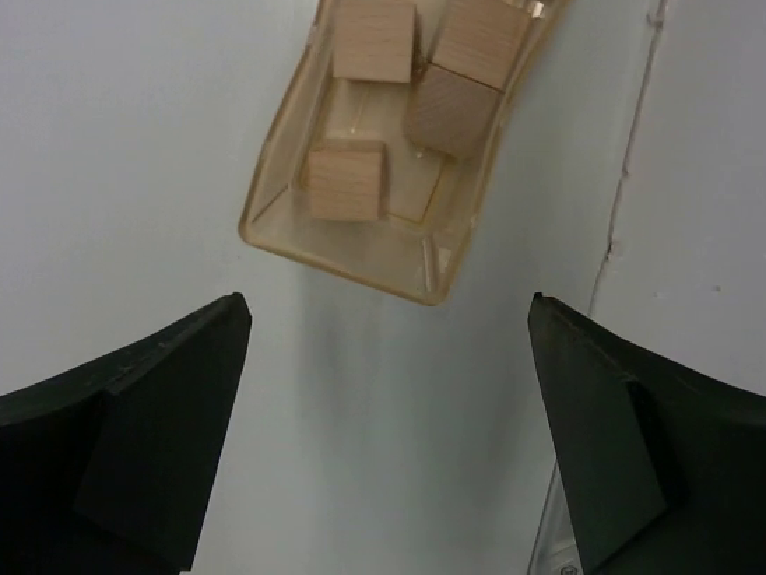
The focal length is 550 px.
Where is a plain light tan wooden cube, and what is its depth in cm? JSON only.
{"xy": [453, 107], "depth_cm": 21.4}
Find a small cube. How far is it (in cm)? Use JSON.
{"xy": [372, 25], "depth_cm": 20.3}
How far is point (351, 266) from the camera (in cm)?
26.4
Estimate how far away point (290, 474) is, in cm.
31.0
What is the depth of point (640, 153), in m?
0.249
